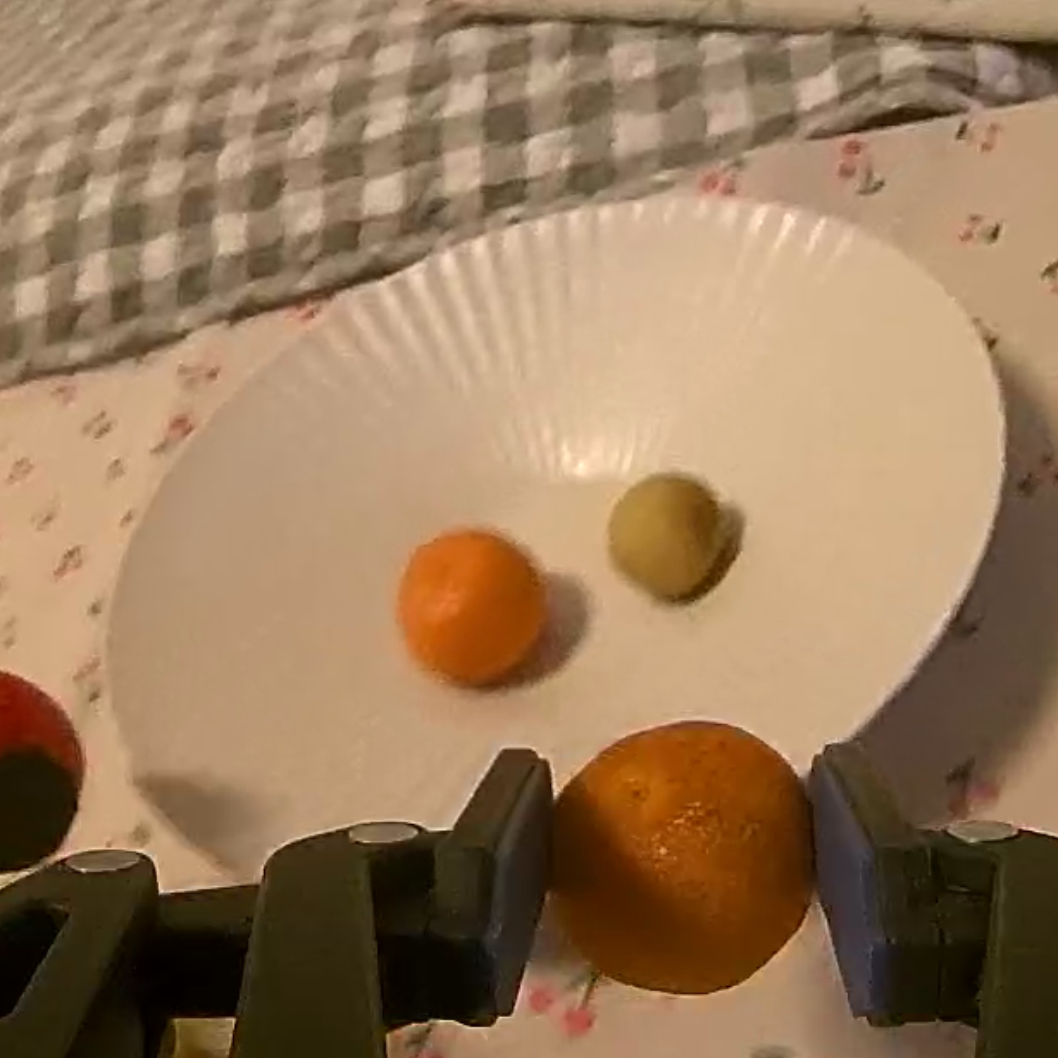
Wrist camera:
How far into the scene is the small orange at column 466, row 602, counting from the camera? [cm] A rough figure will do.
Depth: 28 cm.
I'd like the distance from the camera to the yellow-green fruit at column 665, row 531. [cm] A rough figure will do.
Looks like 29 cm.
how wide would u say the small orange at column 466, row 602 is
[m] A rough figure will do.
Roughly 0.03 m.
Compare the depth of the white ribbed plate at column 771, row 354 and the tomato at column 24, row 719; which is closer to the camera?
the tomato
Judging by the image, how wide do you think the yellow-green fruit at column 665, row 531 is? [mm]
Best guess: 27 mm.
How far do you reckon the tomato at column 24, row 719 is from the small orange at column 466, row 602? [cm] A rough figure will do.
It's about 11 cm.
